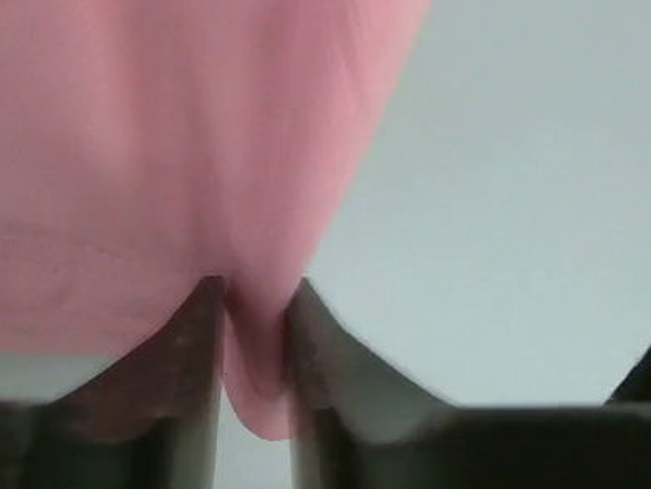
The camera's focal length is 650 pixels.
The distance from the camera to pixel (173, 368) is 11 centimetres.
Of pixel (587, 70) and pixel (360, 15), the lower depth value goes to pixel (360, 15).
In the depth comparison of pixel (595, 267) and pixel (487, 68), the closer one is pixel (487, 68).
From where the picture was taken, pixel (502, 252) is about 18 centimetres away.
